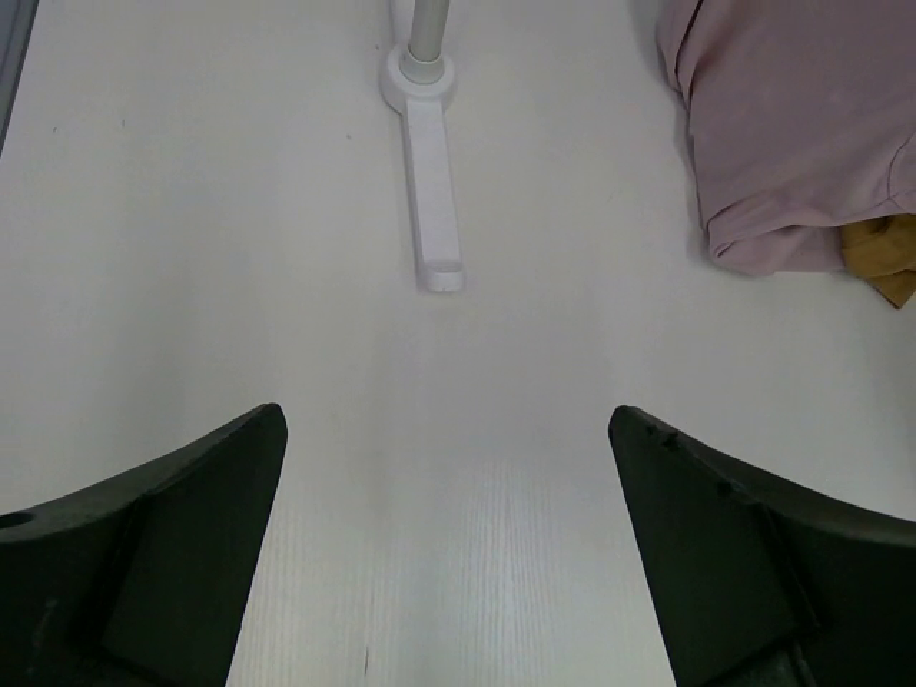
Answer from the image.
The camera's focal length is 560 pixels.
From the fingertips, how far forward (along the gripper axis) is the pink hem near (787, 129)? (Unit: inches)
about 11.5 in
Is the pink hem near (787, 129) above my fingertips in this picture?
yes
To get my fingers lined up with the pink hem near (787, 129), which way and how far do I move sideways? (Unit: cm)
23.2 cm right
